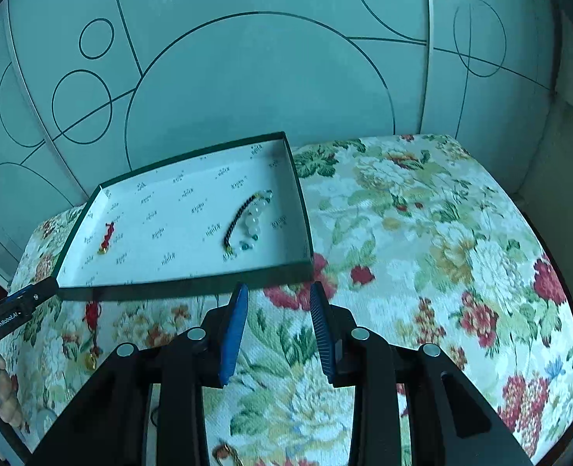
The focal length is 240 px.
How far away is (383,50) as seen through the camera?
272 mm

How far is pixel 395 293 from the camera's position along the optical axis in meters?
0.18

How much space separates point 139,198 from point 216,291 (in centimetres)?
23.3

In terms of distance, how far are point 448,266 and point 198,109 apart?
390 millimetres

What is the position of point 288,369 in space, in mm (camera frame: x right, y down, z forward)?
(2, 101, 157)

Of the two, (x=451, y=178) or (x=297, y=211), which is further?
(x=451, y=178)

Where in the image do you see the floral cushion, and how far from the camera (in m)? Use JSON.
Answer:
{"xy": [435, 251], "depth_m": 0.203}

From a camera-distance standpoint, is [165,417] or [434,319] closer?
[165,417]

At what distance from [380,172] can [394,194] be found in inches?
1.79

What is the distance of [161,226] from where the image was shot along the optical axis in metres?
0.27

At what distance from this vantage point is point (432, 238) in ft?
0.70

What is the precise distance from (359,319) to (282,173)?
20.2cm

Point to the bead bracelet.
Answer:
[249,223]

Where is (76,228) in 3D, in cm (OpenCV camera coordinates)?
(-31.7, -0.6, 25.9)

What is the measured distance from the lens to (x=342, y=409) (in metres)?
0.13

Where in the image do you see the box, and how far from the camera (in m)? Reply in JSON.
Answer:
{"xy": [186, 288], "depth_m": 0.190}

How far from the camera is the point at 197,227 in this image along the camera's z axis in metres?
0.26

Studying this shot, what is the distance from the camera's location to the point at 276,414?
13.5cm

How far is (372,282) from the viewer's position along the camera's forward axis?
0.19 meters

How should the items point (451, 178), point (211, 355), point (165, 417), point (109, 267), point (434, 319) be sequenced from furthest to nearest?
point (451, 178) → point (109, 267) → point (434, 319) → point (211, 355) → point (165, 417)
